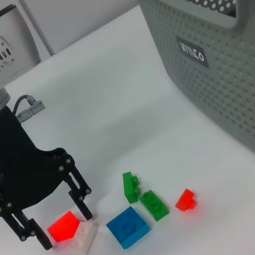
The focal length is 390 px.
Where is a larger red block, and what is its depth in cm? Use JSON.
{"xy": [63, 226], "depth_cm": 40.9}
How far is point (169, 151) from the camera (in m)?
0.442
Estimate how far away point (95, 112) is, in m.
0.565
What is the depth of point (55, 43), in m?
0.773
